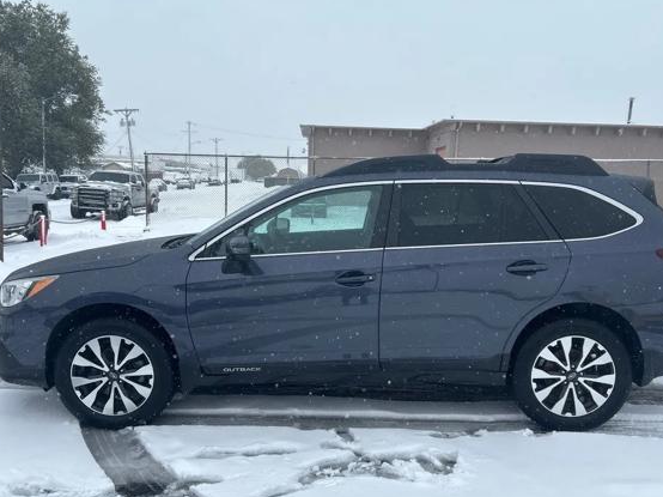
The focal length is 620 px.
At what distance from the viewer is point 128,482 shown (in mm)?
3348

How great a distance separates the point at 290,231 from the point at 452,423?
1.70m

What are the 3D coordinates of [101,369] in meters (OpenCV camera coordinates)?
(-1.47, 0.77, 4.00)

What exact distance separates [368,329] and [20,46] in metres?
48.8

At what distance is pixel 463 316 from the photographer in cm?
394

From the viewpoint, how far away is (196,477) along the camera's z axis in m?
3.40

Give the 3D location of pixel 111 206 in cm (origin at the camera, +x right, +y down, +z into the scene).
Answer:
(-831, -158, 2386)

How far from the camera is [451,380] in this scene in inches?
160

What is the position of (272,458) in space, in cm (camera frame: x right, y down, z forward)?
(-34, 122, 361)

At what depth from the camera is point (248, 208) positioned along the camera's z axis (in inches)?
164

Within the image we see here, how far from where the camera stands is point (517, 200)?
13.5 feet

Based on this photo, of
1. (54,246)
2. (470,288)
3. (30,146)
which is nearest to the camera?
(470,288)

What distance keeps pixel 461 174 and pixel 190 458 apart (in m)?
2.47

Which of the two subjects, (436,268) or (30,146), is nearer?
(436,268)

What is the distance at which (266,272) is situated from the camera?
3.97 meters

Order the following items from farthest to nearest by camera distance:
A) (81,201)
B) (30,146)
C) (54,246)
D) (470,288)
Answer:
(30,146)
(81,201)
(54,246)
(470,288)

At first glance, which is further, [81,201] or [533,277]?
[81,201]

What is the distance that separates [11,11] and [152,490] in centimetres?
4988

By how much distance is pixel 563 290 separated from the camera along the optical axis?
3916mm

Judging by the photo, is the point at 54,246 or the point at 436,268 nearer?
the point at 436,268

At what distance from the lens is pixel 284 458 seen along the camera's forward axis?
142 inches

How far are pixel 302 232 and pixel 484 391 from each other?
6.27ft

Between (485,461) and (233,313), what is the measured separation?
176 cm
